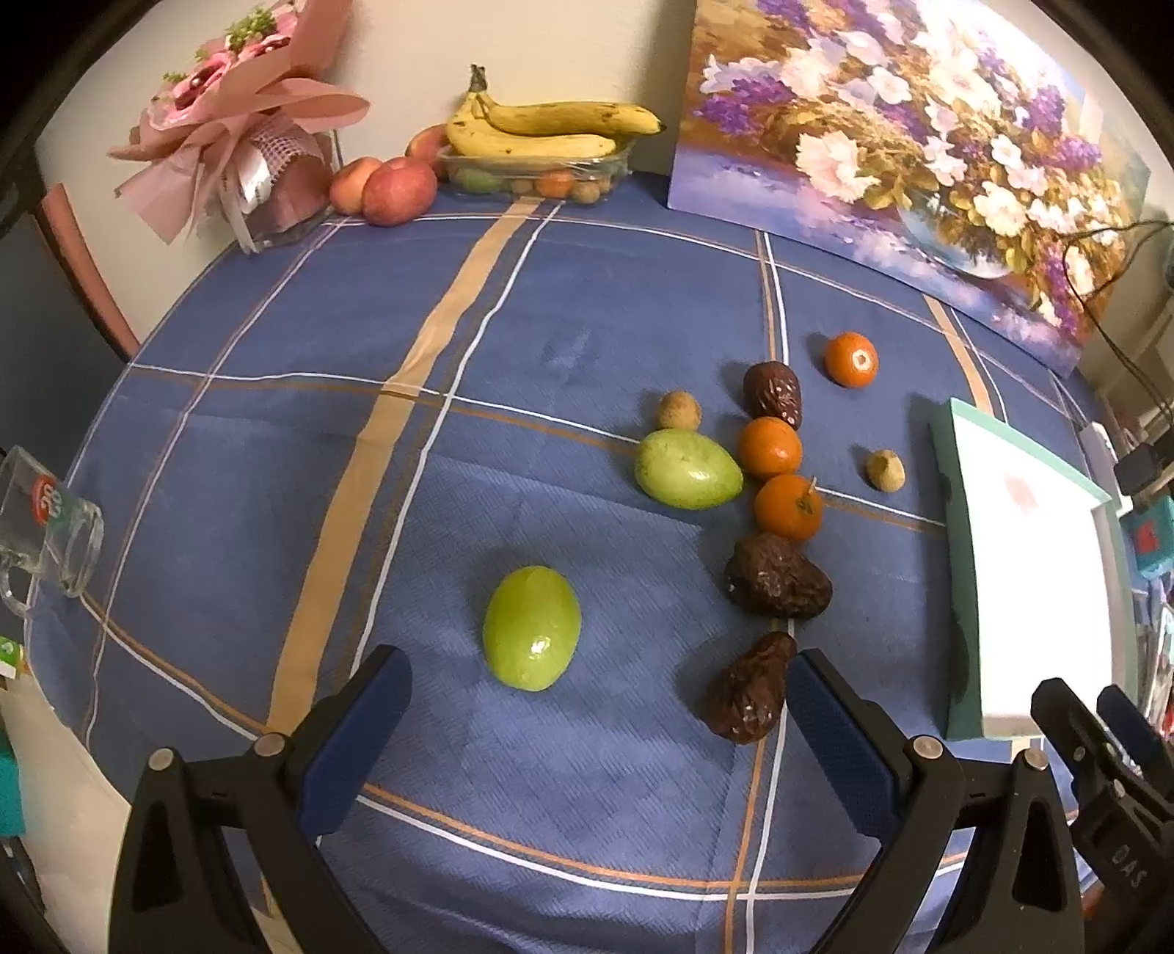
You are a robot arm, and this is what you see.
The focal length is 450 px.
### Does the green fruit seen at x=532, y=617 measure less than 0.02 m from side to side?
no

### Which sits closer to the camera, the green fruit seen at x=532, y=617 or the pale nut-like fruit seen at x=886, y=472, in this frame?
green fruit

